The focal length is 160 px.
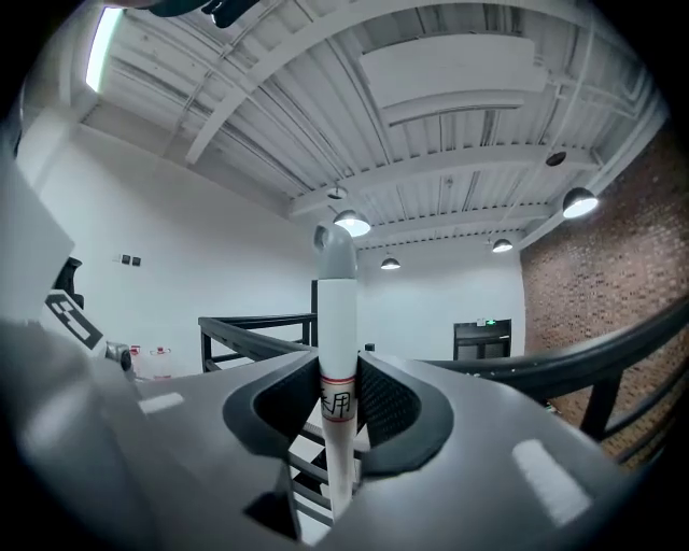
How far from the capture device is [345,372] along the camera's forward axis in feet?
0.326

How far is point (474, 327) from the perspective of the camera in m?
4.161

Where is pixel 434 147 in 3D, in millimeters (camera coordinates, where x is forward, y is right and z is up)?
(1703, 1240, 1674)

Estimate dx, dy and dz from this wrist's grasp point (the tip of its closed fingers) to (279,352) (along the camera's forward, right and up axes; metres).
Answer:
(0.253, -0.147, -0.144)

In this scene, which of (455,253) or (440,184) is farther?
(455,253)

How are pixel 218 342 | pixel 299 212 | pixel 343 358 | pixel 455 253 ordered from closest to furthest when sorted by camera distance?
pixel 343 358 → pixel 218 342 → pixel 299 212 → pixel 455 253

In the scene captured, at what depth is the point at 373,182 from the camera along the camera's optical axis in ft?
7.085

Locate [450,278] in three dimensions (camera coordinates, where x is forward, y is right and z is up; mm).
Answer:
(4489, 3345, -191)

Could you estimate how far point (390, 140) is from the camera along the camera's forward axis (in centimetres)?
169.2

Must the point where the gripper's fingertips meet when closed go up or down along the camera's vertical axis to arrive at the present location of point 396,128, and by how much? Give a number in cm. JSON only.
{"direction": "up", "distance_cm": 176.1}

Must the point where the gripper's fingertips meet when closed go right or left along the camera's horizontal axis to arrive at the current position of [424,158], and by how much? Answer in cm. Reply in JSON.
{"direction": "right", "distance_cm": 113.4}

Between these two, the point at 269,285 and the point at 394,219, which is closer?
the point at 269,285

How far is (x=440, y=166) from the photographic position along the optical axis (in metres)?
1.706

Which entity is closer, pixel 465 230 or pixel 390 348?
pixel 465 230

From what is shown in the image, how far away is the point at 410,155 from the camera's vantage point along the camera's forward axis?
6.229ft

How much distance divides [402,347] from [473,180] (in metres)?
4.875

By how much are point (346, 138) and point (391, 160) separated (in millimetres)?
739

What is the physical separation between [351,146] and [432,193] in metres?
1.786

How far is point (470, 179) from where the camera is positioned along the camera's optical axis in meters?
2.128

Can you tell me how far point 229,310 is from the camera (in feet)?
6.300

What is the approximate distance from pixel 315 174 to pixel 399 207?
1.875 m

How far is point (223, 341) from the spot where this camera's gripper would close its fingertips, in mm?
691

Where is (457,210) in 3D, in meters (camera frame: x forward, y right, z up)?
(3.123, 2.606, 1.403)

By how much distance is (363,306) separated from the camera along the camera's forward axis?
563.2 cm

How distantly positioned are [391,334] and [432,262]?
2.701 m

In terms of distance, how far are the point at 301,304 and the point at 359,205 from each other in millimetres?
2328

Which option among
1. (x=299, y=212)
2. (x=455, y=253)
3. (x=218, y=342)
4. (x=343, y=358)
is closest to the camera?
(x=343, y=358)
